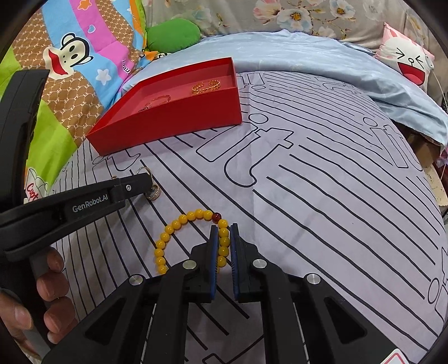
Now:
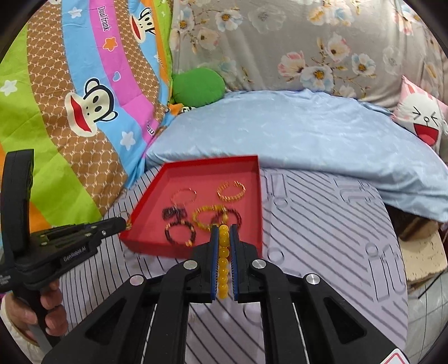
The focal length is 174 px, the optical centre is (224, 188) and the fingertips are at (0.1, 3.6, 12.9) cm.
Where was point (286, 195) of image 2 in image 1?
[264, 83]
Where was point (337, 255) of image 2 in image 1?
[331, 119]
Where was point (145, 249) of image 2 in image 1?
[113, 140]
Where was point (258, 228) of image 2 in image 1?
[235, 101]
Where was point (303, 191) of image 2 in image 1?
[283, 81]
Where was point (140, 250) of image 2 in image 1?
[108, 148]
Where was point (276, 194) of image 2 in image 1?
[253, 83]
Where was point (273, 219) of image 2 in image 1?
[252, 96]
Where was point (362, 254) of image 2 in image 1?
[360, 123]
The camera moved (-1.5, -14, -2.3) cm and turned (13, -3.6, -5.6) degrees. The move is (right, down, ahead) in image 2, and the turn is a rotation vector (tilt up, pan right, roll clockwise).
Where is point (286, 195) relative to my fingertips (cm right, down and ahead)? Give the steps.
In image 1: (264, 83)
Lens distortion: too large to triangulate
Depth by eye ≈ 34.0 cm
Right of the camera ≈ 12.7 cm
Down from the camera ≈ 1.5 cm
From the fingertips = (right, down, depth) - fingertips = (12.7, 1.5, 34.0) - (0.1, 3.6, 12.9) = (12.6, -2.1, 21.1) cm
Between the fingers? no
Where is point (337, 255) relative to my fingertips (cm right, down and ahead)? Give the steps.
In image 1: (331, 119)
Lens distortion: too large to triangulate
Depth by eye ≈ 21.6 cm
Right of the camera ≈ 17.7 cm
Down from the camera ≈ 10.6 cm
From the fingertips = (right, down, depth) - fingertips = (17.7, 10.6, 21.6) - (0.1, 3.6, 12.9) = (17.6, 7.0, 8.7) cm
Between the fingers? no
